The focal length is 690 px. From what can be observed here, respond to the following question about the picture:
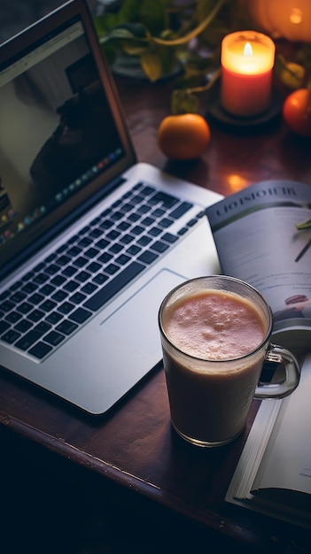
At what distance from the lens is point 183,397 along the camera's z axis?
0.71 metres

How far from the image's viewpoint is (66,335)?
2.84 feet

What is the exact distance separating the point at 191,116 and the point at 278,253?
1.13ft

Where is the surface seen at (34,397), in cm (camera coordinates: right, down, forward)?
(-14, 14, 82)

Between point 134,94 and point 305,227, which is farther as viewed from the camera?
point 134,94

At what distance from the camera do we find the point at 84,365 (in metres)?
0.83

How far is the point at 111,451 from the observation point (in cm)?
76

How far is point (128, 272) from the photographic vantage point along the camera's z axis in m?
0.95

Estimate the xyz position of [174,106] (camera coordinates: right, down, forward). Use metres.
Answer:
(0.03, -0.28, 1.15)

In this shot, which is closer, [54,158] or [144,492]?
[144,492]

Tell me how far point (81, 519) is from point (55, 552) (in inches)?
2.7

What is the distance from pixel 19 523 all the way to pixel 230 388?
63cm

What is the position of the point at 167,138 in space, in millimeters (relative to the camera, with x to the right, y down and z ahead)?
(20, -221, 1103)

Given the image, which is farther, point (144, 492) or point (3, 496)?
point (3, 496)

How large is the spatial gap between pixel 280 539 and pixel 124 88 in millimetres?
903

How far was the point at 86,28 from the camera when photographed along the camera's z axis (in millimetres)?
979

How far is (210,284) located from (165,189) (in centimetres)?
37

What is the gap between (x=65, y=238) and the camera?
3.33 feet

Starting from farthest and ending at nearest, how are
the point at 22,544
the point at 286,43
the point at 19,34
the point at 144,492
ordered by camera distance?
the point at 286,43
the point at 22,544
the point at 19,34
the point at 144,492

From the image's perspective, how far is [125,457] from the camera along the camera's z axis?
29.8 inches

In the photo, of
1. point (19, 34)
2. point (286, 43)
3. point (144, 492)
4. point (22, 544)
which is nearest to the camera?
point (144, 492)

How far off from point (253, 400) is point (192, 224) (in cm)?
32

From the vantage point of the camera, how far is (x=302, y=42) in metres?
1.31
